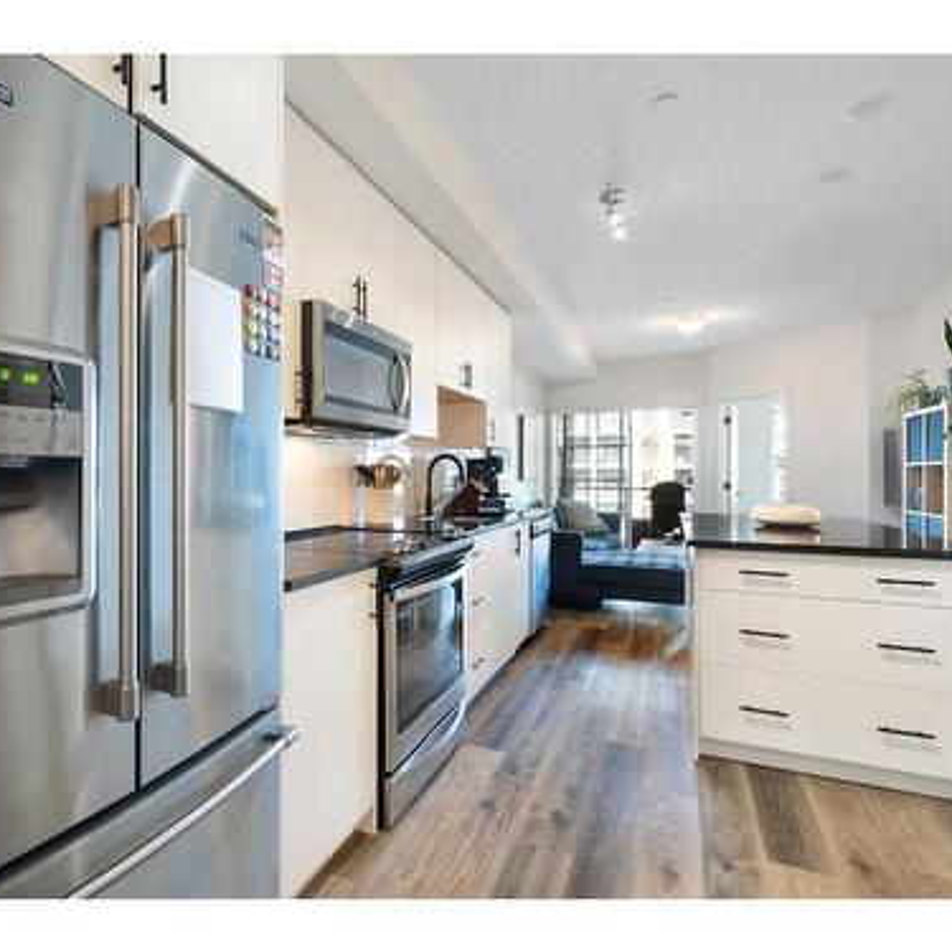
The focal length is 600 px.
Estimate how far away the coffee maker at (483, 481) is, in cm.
379.3
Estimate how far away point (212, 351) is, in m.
1.052
